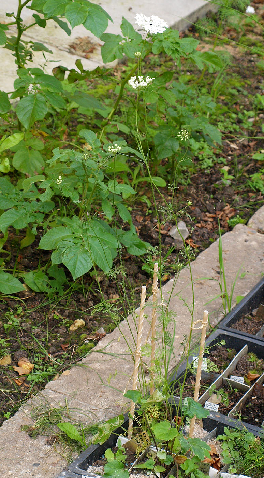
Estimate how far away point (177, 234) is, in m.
3.13
